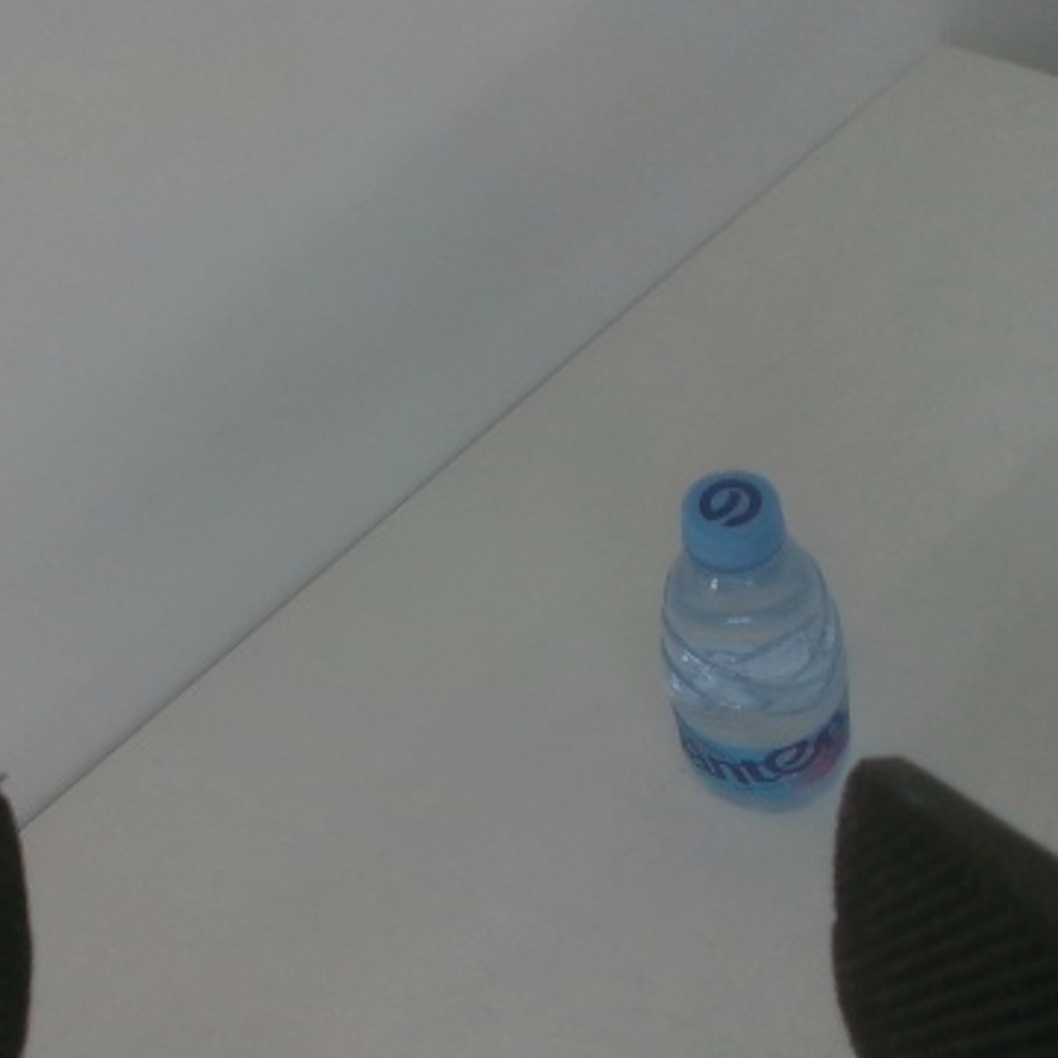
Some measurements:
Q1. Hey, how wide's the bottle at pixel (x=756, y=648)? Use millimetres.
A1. approx. 61 millimetres

